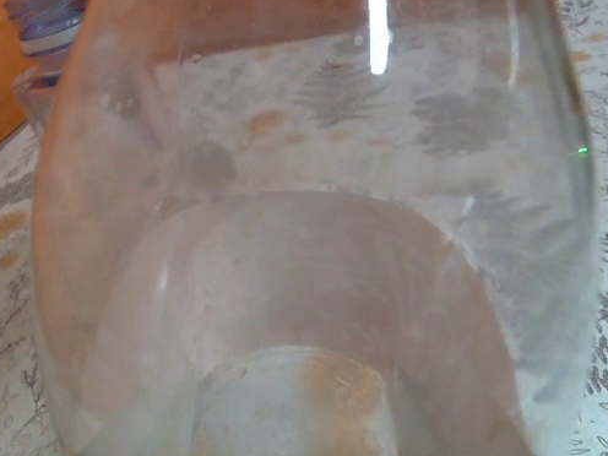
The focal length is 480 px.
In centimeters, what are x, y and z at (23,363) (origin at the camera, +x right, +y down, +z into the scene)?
(-17.1, 8.3, 28.2)

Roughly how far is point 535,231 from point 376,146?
0.349ft

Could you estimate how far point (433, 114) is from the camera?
0.336 meters

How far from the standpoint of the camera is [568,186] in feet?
0.970

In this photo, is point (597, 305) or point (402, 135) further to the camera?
point (402, 135)

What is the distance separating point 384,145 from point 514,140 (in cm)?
9.0

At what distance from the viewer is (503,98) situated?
1.160 ft

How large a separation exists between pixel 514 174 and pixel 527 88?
0.105 metres

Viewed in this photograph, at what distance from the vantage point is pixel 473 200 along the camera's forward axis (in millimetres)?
287

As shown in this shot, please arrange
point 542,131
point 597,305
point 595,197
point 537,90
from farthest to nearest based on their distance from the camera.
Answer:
point 537,90
point 542,131
point 595,197
point 597,305

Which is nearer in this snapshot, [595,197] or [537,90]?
[595,197]

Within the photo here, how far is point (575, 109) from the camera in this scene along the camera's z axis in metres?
0.356

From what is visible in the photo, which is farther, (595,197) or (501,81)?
(501,81)

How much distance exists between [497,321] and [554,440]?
5.7 centimetres

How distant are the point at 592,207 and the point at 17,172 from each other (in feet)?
1.672

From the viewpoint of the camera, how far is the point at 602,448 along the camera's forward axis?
188 mm

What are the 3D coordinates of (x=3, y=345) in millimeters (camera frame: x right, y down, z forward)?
(-194, 76, 298)

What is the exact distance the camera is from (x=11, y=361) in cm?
28.6

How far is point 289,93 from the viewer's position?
0.336 metres

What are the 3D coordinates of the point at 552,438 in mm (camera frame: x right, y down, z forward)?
(100, 85, 195)

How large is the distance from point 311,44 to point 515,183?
179 millimetres

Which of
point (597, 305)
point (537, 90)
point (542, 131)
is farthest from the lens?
point (537, 90)

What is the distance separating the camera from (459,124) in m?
0.332
